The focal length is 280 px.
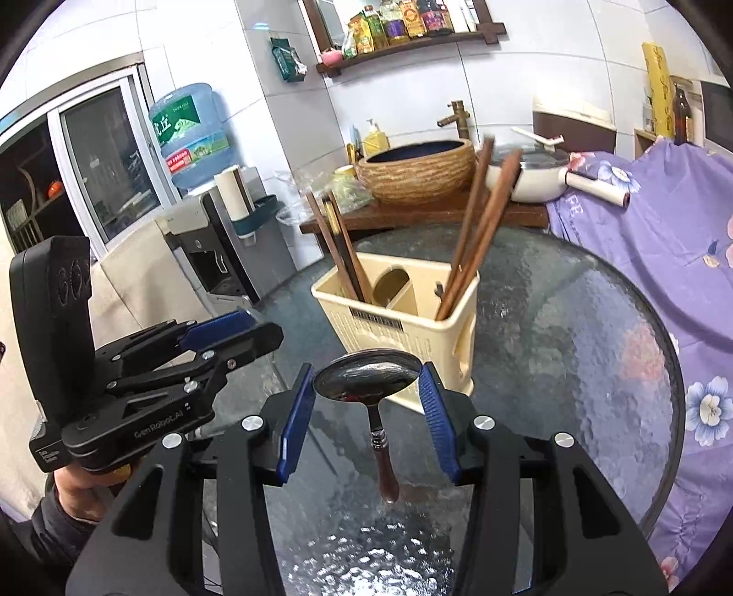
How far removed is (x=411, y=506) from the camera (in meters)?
0.21

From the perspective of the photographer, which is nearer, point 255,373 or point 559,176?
point 255,373

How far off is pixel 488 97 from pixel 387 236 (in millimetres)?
730

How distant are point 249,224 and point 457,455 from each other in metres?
0.94

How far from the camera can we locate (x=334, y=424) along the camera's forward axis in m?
0.32

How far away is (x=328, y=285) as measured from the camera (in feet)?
0.93

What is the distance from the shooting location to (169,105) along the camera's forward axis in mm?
603

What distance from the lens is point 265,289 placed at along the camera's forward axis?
1.06m

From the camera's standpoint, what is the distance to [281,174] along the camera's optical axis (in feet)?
2.98

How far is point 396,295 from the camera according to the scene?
0.927ft

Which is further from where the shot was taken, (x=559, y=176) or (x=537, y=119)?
(x=537, y=119)

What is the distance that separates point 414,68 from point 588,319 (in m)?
1.06

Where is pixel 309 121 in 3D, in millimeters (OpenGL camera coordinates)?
(-226, 685, -941)

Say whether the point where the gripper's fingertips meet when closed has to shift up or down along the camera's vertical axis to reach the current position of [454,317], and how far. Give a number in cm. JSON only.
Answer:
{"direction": "up", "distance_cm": 2.2}

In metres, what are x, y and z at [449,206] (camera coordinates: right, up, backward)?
(0.232, 0.250, -0.737)

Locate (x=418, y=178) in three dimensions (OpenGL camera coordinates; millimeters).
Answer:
(144, 327, -726)

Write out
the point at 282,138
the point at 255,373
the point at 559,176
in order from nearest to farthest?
the point at 255,373 < the point at 559,176 < the point at 282,138

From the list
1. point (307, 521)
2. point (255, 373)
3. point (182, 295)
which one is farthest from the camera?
point (182, 295)

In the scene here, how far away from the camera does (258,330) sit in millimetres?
151

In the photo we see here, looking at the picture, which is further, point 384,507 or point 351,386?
point 384,507

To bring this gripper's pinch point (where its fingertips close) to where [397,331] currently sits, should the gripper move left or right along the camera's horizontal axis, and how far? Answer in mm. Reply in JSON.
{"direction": "right", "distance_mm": 24}

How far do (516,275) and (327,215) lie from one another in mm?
345

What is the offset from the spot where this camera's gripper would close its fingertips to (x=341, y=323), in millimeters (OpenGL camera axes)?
(-25, 10, -143)

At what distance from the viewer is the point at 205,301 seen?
3.704ft

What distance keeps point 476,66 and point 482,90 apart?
0.10m

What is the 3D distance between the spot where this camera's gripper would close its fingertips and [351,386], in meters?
0.01

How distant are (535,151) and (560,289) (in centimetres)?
45.5
